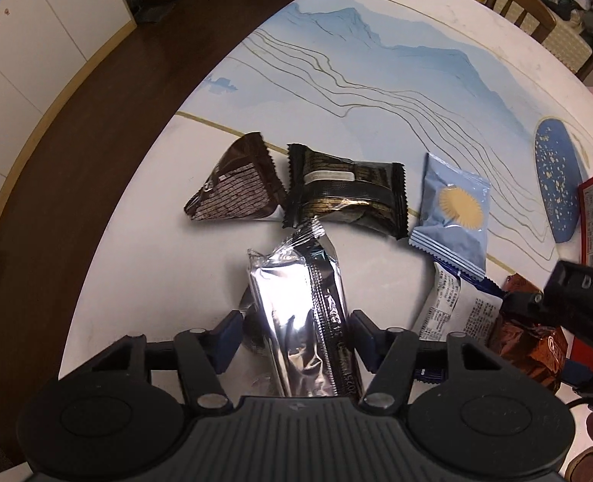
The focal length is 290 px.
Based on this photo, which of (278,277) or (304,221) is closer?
(278,277)

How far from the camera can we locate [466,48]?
243 mm

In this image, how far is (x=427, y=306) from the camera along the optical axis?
165 millimetres

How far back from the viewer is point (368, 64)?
0.224 m

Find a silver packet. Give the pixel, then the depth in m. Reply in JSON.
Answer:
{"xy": [300, 318], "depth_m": 0.130}

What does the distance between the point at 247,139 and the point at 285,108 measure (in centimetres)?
8.6

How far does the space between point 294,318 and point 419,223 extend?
0.350 ft

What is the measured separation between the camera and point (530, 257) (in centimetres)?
18.3

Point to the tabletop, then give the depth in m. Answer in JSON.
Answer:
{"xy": [154, 261], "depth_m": 0.177}

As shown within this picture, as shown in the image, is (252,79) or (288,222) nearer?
(288,222)

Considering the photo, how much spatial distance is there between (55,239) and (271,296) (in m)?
1.320

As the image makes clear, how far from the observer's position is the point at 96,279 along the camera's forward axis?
173 millimetres

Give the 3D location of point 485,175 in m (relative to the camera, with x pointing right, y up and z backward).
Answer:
(0.160, 0.056, -0.199)

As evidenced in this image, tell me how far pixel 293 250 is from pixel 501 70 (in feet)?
1.152

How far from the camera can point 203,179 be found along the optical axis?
0.192m

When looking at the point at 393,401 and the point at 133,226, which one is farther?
the point at 133,226

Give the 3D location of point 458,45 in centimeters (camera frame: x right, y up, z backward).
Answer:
(19.4, 23.6, -24.3)

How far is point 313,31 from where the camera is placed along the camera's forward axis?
234mm

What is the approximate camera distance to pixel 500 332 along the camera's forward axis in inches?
5.62
